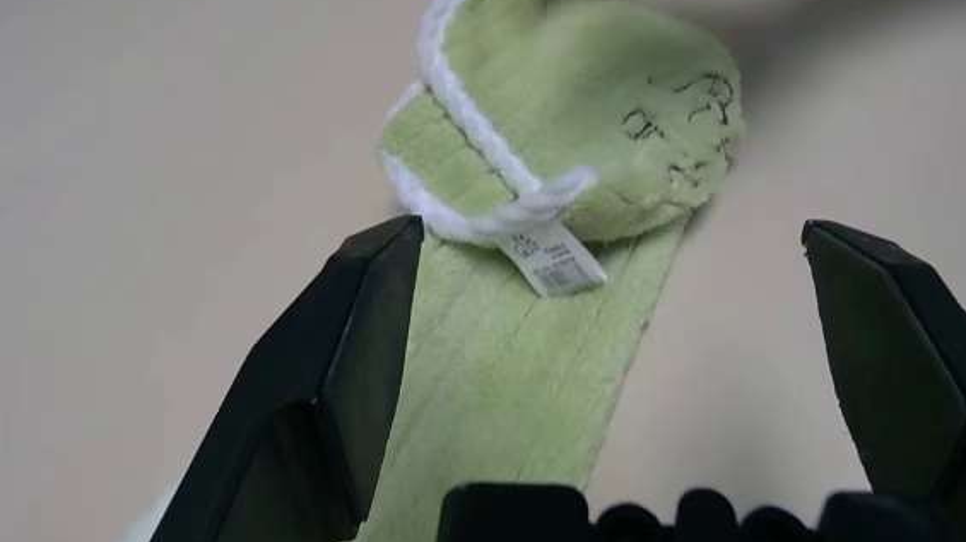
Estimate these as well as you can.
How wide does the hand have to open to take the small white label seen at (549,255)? 2.7 cm
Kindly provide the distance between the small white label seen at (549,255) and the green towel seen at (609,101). 5.9 cm
